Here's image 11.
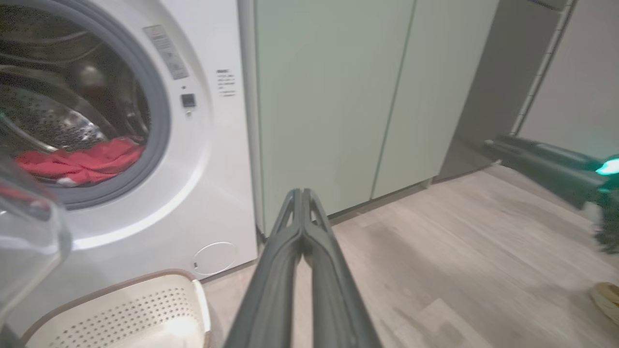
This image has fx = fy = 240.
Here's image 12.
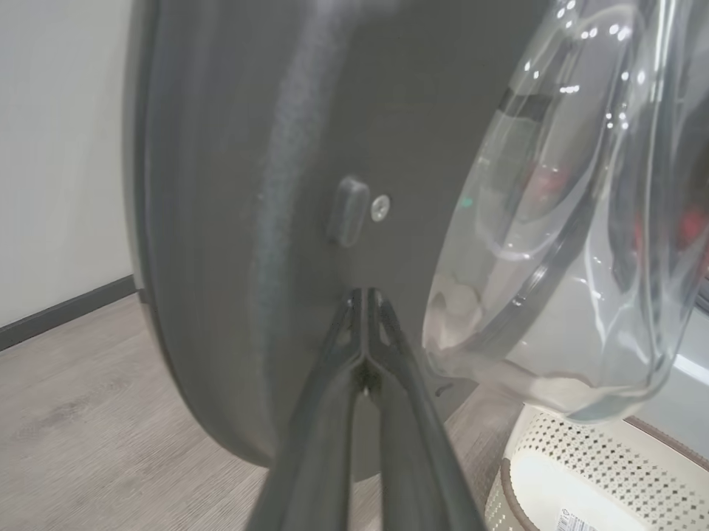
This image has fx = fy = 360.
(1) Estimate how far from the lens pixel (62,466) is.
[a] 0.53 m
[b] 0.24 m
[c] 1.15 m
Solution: [a] 0.53 m
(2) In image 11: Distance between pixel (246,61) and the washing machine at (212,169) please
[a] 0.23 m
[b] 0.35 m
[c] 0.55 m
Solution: [a] 0.23 m
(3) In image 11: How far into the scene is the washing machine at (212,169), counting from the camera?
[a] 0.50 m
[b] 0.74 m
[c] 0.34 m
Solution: [a] 0.50 m
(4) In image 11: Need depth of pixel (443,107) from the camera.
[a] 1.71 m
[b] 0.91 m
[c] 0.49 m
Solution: [b] 0.91 m
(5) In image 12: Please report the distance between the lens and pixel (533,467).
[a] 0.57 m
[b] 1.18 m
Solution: [a] 0.57 m
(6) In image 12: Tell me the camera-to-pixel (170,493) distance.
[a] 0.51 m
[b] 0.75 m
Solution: [a] 0.51 m
